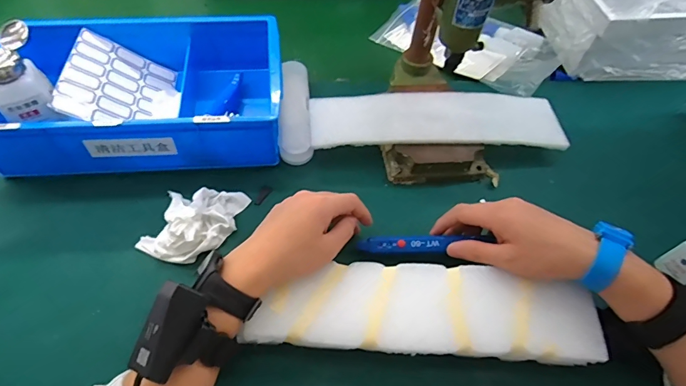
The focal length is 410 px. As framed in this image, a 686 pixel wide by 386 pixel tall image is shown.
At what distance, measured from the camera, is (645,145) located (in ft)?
1.893

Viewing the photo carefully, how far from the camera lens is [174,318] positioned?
301 mm

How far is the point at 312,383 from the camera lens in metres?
0.381

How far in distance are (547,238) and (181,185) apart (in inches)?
15.58

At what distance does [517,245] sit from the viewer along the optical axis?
0.397m

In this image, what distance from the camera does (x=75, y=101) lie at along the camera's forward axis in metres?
0.466

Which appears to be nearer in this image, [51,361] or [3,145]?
[51,361]

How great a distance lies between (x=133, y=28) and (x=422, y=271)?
0.481 m

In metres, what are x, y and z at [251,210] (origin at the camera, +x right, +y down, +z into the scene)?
(-0.109, 0.021, 0.484)

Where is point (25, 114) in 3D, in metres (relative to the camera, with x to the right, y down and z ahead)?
(-0.353, -0.087, 0.444)

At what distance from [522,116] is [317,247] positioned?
0.337m

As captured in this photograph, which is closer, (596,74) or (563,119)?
(563,119)

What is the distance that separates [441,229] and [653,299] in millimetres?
185

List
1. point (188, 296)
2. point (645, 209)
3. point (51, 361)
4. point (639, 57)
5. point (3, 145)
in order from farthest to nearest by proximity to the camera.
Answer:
1. point (639, 57)
2. point (645, 209)
3. point (3, 145)
4. point (51, 361)
5. point (188, 296)

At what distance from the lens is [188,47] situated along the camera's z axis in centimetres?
55.7

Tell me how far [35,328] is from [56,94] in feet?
0.836

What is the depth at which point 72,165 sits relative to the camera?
474 millimetres

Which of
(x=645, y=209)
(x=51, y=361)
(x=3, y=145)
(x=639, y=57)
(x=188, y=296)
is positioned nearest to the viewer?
(x=188, y=296)

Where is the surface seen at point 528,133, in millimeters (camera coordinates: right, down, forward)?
(238, -77, 552)

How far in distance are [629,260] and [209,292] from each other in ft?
1.187

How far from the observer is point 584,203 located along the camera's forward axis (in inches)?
21.19

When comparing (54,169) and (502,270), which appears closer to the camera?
(502,270)

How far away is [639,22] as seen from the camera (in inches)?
22.42
